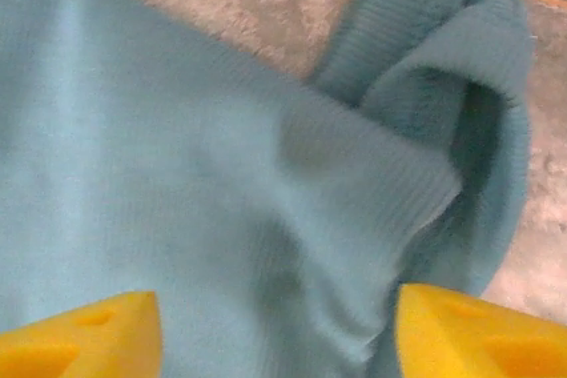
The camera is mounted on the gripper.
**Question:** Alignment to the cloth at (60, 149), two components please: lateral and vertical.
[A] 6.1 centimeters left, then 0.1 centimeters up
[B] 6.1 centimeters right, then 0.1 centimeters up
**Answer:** [A]

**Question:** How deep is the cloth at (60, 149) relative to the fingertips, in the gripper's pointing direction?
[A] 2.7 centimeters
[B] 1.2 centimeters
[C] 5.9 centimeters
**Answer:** [C]

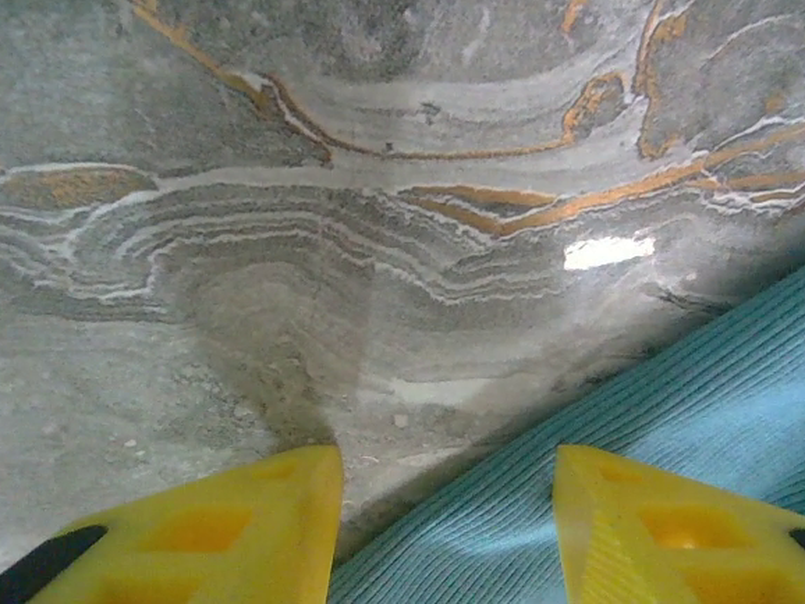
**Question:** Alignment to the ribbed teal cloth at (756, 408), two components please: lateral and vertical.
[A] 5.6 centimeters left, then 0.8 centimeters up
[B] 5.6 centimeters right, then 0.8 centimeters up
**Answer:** [B]

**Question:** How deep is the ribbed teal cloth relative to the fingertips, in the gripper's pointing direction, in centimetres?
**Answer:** 0.9 centimeters

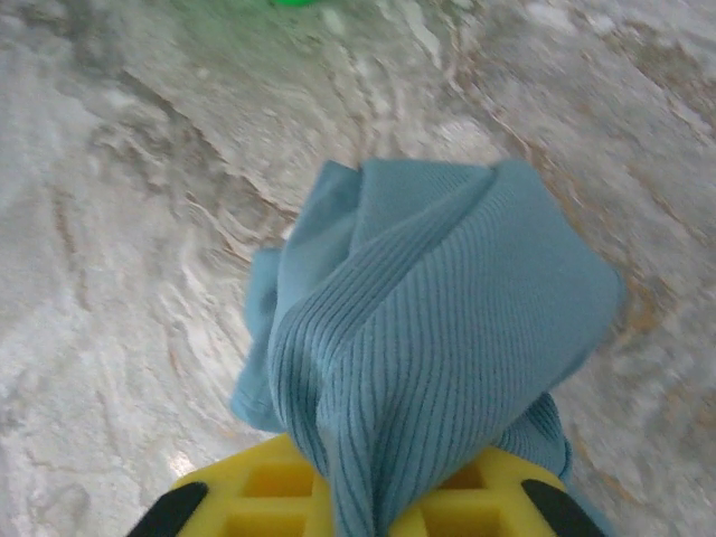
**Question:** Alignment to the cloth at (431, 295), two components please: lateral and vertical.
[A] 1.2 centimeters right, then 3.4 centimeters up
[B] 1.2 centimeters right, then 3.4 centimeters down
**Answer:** [A]

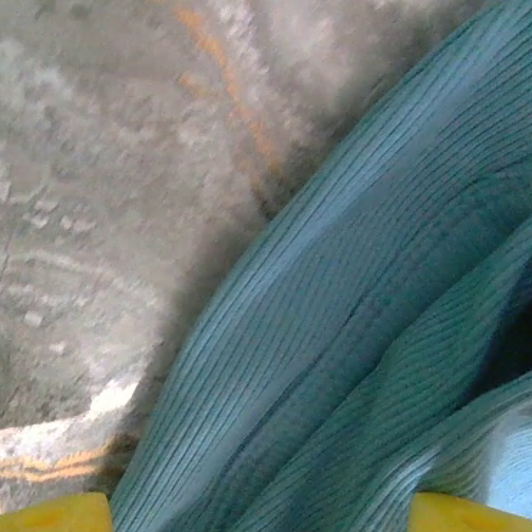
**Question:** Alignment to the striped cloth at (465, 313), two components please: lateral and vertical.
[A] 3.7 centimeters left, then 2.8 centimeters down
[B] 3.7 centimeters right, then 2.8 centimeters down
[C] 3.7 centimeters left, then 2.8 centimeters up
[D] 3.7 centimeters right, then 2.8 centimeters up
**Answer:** [D]

